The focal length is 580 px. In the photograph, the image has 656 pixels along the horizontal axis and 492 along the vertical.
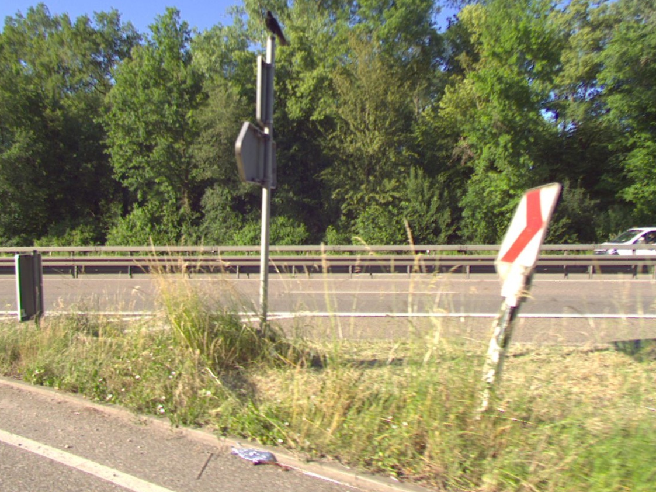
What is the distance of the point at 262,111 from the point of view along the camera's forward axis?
5.59 m

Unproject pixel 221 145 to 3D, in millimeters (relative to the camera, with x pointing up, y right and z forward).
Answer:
(7079, -7736, 41409)

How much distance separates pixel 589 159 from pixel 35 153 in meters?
45.0

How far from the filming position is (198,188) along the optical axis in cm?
4504

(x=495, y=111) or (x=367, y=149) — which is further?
(x=367, y=149)

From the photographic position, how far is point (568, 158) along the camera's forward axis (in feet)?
156

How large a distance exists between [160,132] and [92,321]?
30.7 m

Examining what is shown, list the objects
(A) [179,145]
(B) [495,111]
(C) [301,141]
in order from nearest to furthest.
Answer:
(B) [495,111], (A) [179,145], (C) [301,141]

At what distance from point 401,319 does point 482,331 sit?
143 cm

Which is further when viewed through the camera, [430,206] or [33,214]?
[33,214]

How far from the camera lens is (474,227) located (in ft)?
130

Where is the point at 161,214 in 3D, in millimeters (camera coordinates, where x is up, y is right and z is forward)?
(2167, -11980, 40674)

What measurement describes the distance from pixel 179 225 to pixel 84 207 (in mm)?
14050

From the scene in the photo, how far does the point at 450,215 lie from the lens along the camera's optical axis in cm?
3905

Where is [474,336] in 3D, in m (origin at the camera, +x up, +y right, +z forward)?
(-1.22, 2.01, 8.46)

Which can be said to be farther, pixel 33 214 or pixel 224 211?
pixel 33 214

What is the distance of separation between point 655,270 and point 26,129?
157 feet

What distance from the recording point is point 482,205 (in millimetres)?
38018

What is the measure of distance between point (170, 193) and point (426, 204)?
17001 millimetres

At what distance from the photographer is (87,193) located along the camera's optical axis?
48682 mm

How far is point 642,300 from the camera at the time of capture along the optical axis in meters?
12.6

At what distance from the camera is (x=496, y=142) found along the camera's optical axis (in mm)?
35687

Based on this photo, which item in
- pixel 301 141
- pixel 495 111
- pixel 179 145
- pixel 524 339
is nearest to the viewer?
pixel 524 339
